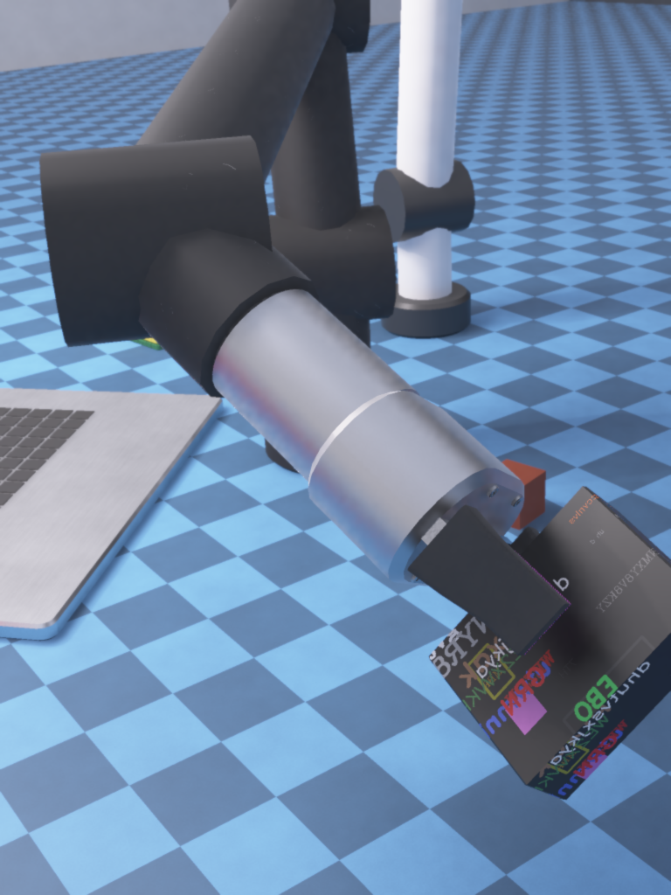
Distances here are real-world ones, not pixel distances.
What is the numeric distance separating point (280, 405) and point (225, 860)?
0.220m

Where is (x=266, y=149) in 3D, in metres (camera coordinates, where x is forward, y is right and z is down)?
(0.584, -0.035, -0.148)

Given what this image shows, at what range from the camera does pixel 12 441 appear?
0.933 metres

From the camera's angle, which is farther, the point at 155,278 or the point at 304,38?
the point at 304,38

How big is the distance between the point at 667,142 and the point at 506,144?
0.864 feet

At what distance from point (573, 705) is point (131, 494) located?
50.5 cm

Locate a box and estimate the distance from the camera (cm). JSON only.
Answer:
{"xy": [578, 656], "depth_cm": 39.8}

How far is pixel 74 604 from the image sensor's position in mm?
721

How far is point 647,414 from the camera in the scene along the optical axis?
3.117ft

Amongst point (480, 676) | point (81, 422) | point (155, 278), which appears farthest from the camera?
point (81, 422)

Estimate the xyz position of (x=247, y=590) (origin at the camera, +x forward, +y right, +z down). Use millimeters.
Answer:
(737, -55, 90)

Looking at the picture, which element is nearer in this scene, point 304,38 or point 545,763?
point 545,763

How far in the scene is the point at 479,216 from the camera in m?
1.559

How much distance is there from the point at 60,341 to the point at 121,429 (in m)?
0.278

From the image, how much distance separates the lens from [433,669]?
0.652 m

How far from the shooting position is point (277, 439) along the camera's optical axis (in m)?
0.456

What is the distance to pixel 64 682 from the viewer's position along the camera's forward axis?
2.162 feet

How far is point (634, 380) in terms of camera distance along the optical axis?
1.016m
